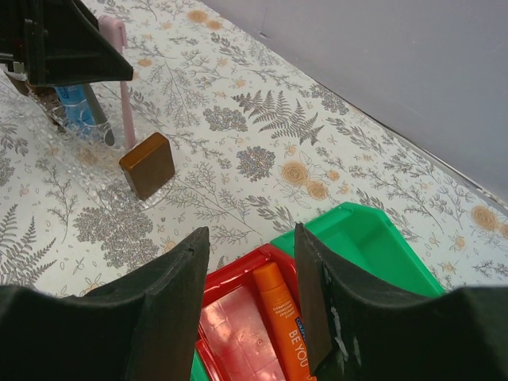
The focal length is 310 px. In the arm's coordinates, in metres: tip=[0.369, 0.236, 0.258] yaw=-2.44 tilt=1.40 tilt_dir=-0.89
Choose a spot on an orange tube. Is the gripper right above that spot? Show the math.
Orange tube: at (281, 309)
Spot straight below the gripper: (229, 315)
Offset right in the image ≈ 0.051 m
Offset up in the image ≈ 0.001 m
Image right, in the arm's axes = (cos(yaw), sin(yaw)) = (cos(-2.44), sin(-2.44)) = (-0.764, -0.645)
Image up, in the arm's axes = (-sin(yaw), cos(yaw)) = (0.645, -0.764)
Move = offset right × image right + offset up × image up = 0.051 × (-0.764, -0.645) + 0.001 × (0.645, -0.764) = (-0.038, -0.034) m
Goal = tip + move = (0.369, 0.236) + (-0.038, -0.034) = (0.331, 0.202) m
Distance to move = √((-0.038)² + (-0.034)²) = 0.051 m
Lined up (within 0.02 m)? 0.051 ≥ 0.02, so no
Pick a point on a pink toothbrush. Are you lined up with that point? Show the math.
Pink toothbrush: at (112, 28)
Spot straight below the gripper: (229, 315)
Offset right in the image ≈ -0.125 m
Offset up in the image ≈ 0.213 m
Image right, in the arm's axes = (cos(yaw), sin(yaw)) = (cos(-2.44), sin(-2.44)) = (-0.764, -0.645)
Image up, in the arm's axes = (-sin(yaw), cos(yaw)) = (0.645, -0.764)
Move = offset right × image right + offset up × image up = -0.125 × (-0.764, -0.645) + 0.213 × (0.645, -0.764) = (0.233, -0.082) m
Goal = tip + move = (0.369, 0.236) + (0.233, -0.082) = (0.602, 0.154) m
Distance to move = √(0.233² + (-0.082)²) = 0.247 m
Lined up (within 0.02 m)? 0.247 ≥ 0.02, so no
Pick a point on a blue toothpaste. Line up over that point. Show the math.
Blue toothpaste: at (71, 95)
Spot straight below the gripper: (229, 315)
Offset right in the image ≈ -0.205 m
Offset up in the image ≈ 0.231 m
Image right, in the arm's axes = (cos(yaw), sin(yaw)) = (cos(-2.44), sin(-2.44)) = (-0.764, -0.645)
Image up, in the arm's axes = (-sin(yaw), cos(yaw)) = (0.645, -0.764)
Move = offset right × image right + offset up × image up = -0.205 × (-0.764, -0.645) + 0.231 × (0.645, -0.764) = (0.306, -0.044) m
Goal = tip + move = (0.369, 0.236) + (0.306, -0.044) = (0.675, 0.192) m
Distance to move = √(0.306² + (-0.044)²) = 0.309 m
Lined up already (within 0.02 m)? 0.309 ≥ 0.02, so no
